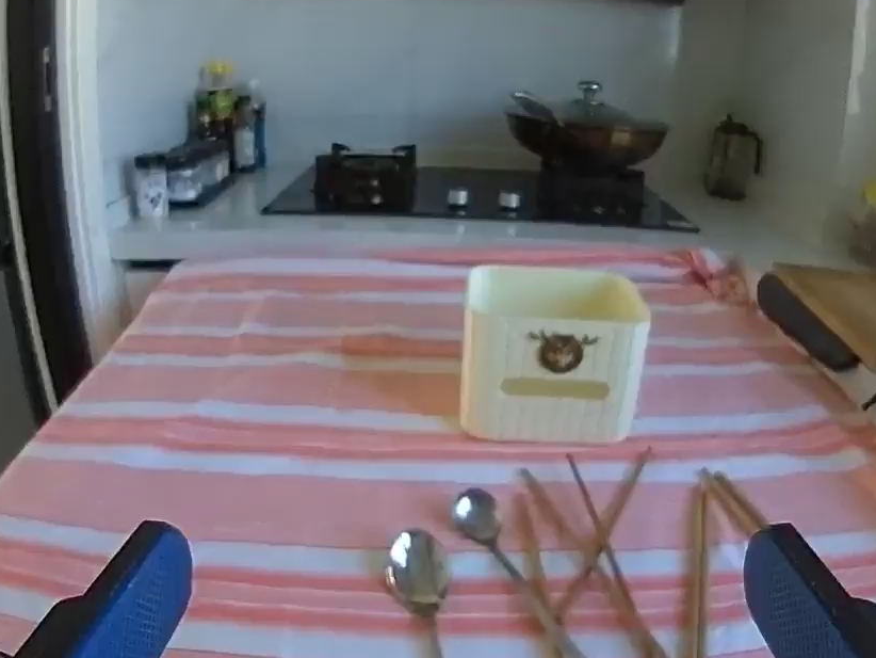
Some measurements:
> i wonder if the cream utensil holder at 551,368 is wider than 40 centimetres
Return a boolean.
false
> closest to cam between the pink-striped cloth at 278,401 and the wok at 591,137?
The pink-striped cloth sits closer.
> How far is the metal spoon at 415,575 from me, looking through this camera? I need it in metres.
It's about 0.418 metres away.
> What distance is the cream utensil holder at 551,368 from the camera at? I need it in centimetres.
Looks like 56.3 centimetres.
